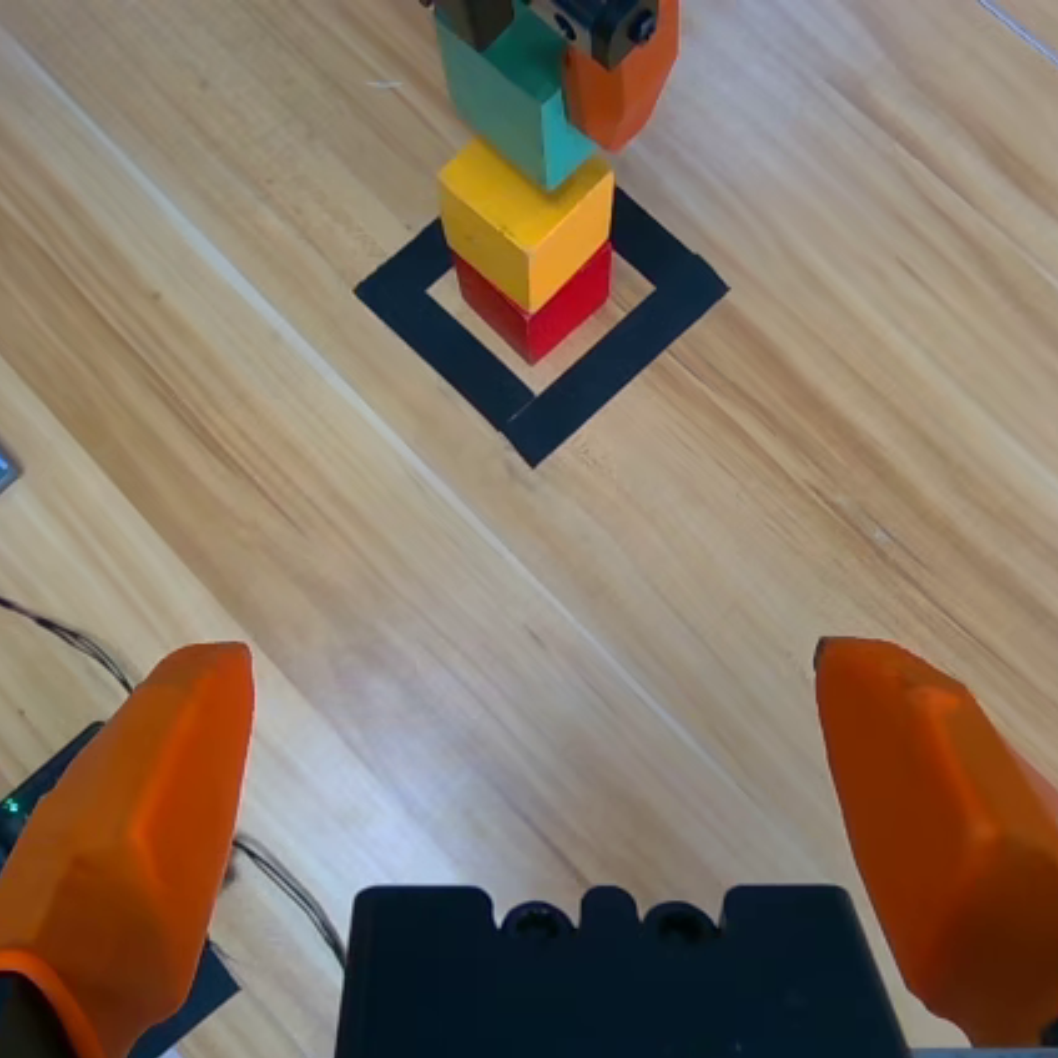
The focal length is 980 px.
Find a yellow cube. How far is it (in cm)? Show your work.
Position in the image: (527, 238)
Opposite edges: (442, 216), (605, 240)
Apparent span = sqrt((605 - 442)^2 + (240 - 216)^2) = 165 px
Physical span: about 5.4 cm
Distance from the camera = focal length * physical span / apparent span = 980 * 5.4 / 165 = 32.1 cm
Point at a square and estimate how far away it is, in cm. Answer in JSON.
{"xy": [537, 422], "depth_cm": 36.8}
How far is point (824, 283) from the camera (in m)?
0.368
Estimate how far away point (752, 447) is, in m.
0.360
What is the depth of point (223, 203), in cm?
39.1
